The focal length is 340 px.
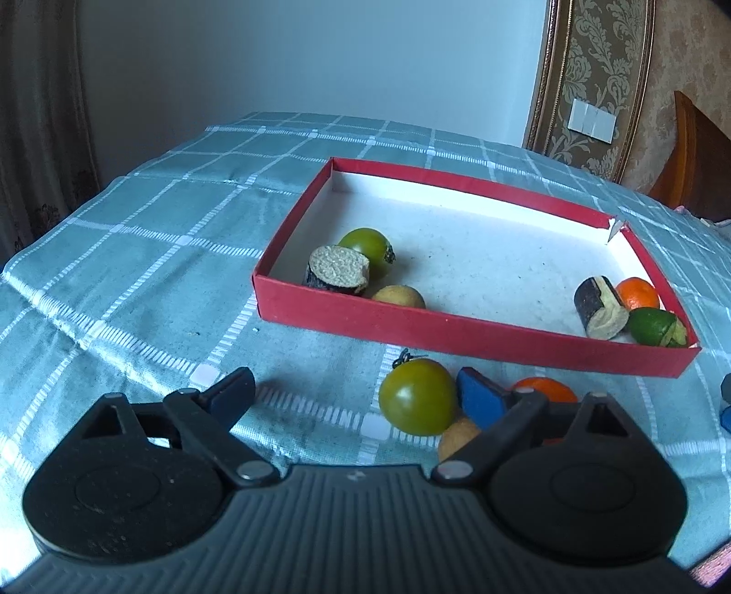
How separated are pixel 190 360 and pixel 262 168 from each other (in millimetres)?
268

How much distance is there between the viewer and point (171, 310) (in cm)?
19.1

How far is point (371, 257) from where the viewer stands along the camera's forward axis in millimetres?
198

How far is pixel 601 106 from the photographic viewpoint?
0.649 m

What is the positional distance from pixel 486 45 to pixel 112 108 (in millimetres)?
1000

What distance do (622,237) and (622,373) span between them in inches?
7.44

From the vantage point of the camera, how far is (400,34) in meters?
0.630

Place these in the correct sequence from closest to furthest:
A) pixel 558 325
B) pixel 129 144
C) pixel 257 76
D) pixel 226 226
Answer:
pixel 558 325 < pixel 226 226 < pixel 257 76 < pixel 129 144

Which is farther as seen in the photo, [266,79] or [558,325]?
[266,79]

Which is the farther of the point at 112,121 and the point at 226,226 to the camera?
the point at 112,121

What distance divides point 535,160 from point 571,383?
493mm

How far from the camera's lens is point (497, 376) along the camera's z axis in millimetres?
171

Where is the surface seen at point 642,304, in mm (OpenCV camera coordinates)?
(206, 11, 181)

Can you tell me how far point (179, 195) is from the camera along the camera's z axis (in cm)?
30.7

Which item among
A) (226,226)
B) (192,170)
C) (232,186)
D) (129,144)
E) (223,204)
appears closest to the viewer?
(226,226)

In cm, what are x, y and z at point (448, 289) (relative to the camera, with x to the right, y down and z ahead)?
(6.2, 0.0, 22.1)

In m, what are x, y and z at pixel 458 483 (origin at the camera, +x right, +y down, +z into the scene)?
(0.020, 0.038, 0.057)

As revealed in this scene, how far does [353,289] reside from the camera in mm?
171

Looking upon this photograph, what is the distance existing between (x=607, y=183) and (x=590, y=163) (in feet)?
1.120

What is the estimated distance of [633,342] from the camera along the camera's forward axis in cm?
18.3

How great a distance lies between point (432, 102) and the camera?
741 millimetres

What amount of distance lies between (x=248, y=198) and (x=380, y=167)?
0.421ft

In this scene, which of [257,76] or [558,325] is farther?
[257,76]
